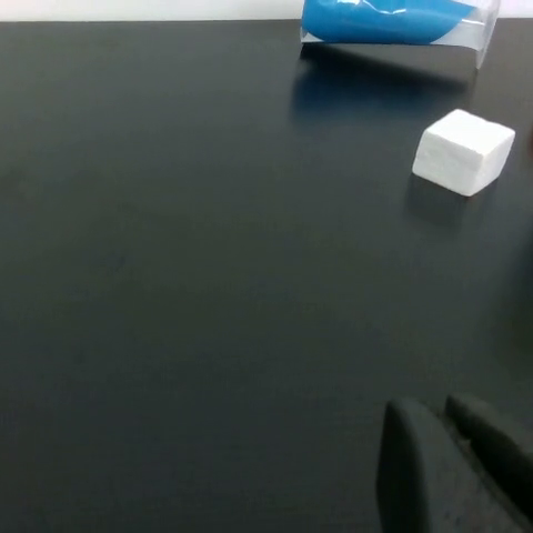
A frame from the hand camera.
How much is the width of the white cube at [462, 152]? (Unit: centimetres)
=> 4.8
